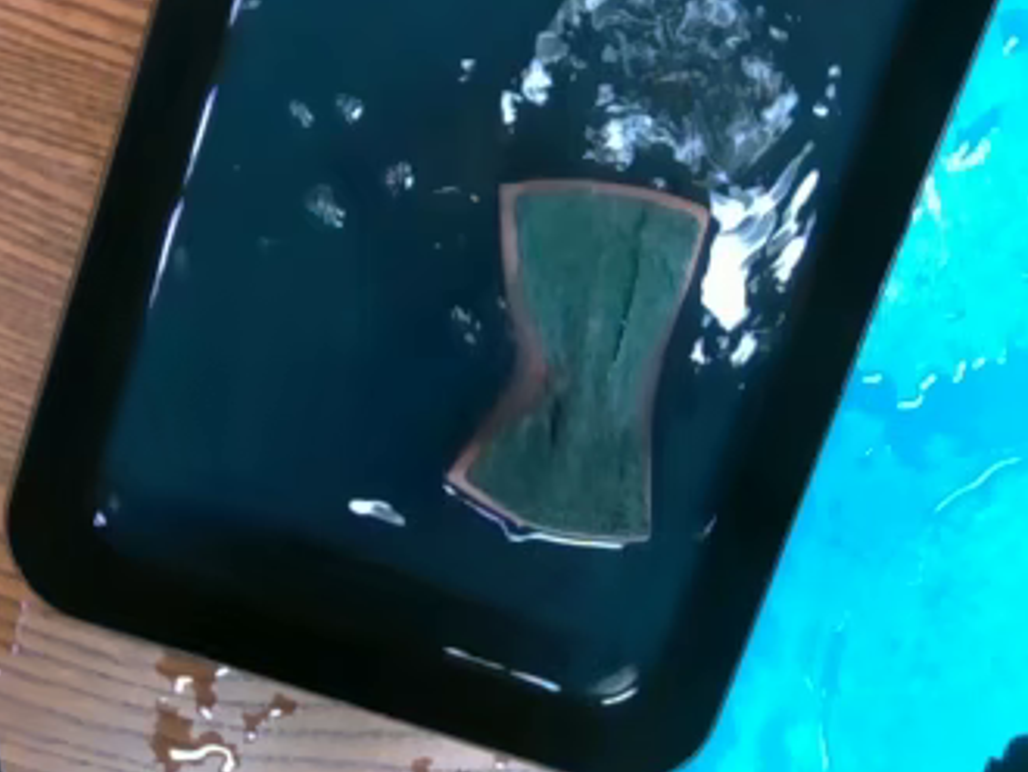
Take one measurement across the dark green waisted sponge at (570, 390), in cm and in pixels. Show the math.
Physical size: about 9.0 cm
Edges: (544, 531), (608, 186)
Size in pixels = sqrt((608 - 544)^2 + (531 - 186)^2) = 351 px
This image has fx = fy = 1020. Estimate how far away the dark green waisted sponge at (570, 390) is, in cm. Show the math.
Depth = focal length * physical size / size in pixels = 1020 * 9.0 / 351 = 26.2 cm
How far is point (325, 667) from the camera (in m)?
0.283
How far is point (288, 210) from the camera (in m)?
0.274
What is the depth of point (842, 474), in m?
0.290
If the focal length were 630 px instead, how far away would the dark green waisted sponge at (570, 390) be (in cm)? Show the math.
Depth = focal length * physical size / size in pixels = 630 * 9.0 / 351 = 16.2 cm
